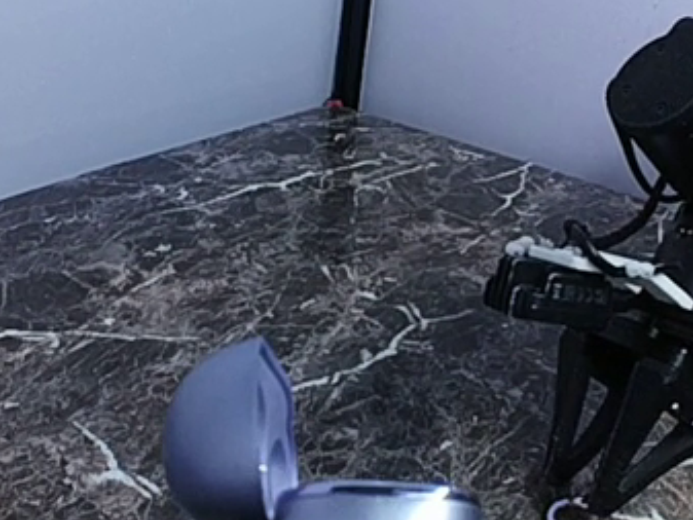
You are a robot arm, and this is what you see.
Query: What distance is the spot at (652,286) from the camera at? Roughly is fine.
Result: about 0.29 metres
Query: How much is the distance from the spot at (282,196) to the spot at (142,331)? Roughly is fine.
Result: about 0.25 metres
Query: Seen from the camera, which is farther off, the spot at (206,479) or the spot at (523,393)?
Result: the spot at (523,393)
